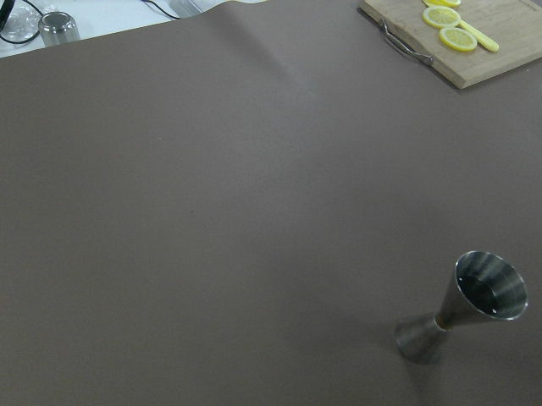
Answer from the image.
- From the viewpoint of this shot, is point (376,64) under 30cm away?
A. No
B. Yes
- A
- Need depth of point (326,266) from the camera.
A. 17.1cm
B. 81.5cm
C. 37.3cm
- C
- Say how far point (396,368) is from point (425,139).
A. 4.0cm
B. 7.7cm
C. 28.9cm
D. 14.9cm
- C
